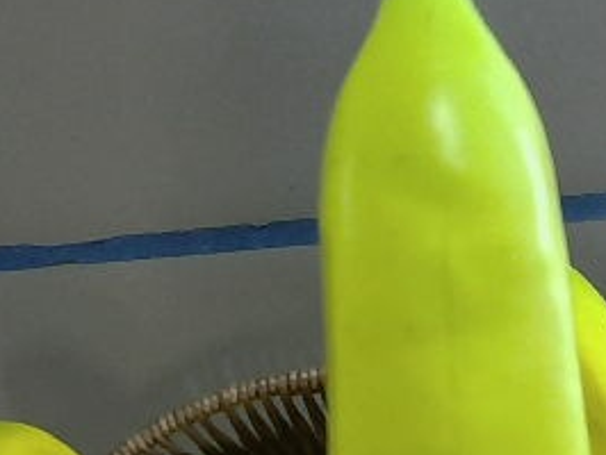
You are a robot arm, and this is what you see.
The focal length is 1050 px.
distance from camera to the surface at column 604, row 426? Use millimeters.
275 mm.
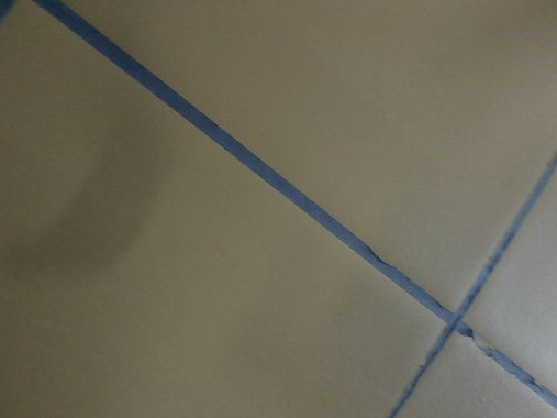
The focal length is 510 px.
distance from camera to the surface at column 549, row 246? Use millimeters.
468 mm.
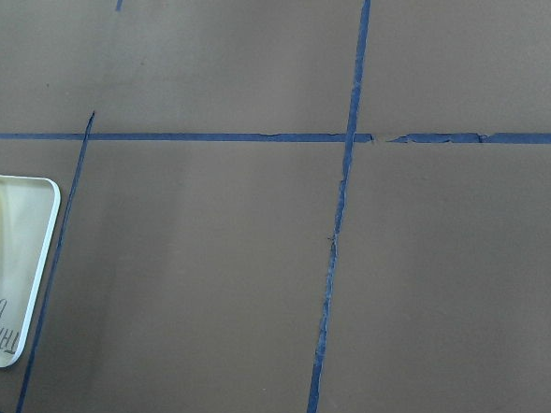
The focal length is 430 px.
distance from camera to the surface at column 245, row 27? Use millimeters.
552 mm.
